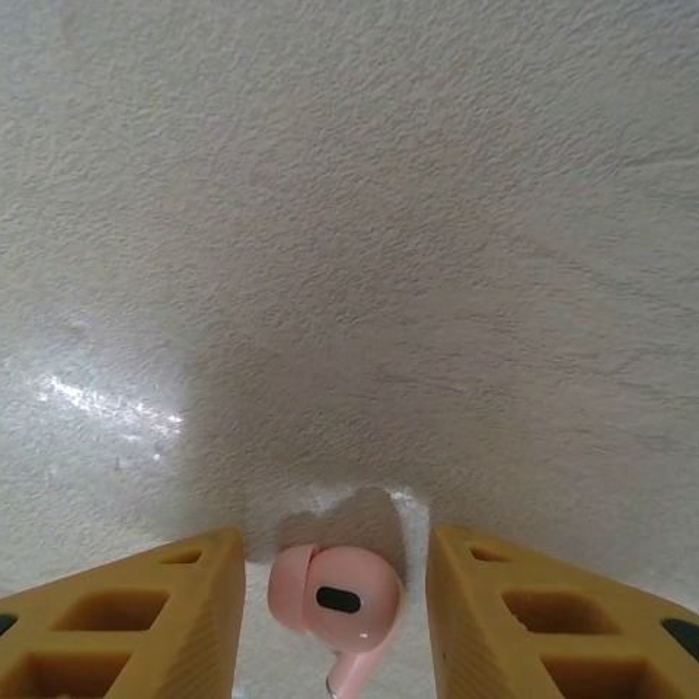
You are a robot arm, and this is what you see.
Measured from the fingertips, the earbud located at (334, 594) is 7 millimetres away.
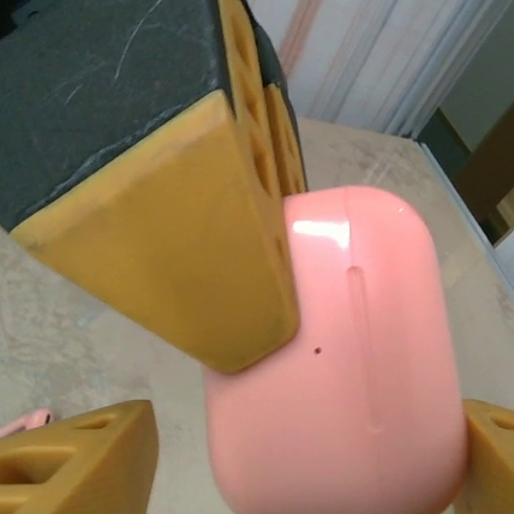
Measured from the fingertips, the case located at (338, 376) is 22 millimetres away.
